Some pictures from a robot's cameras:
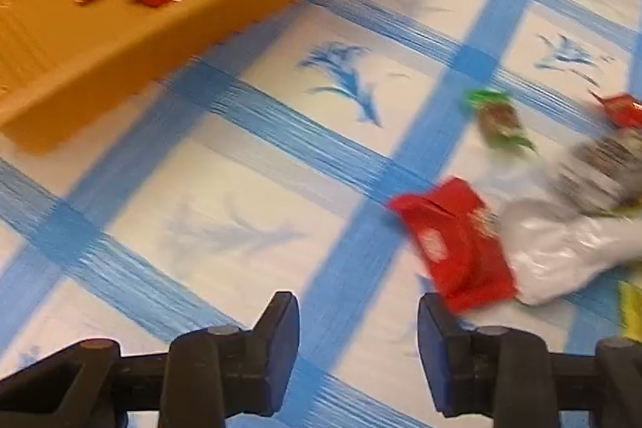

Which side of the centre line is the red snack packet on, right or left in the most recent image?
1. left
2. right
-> 2.
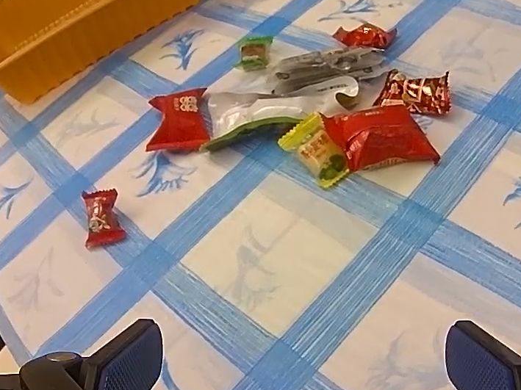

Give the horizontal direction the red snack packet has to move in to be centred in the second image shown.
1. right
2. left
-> 1.
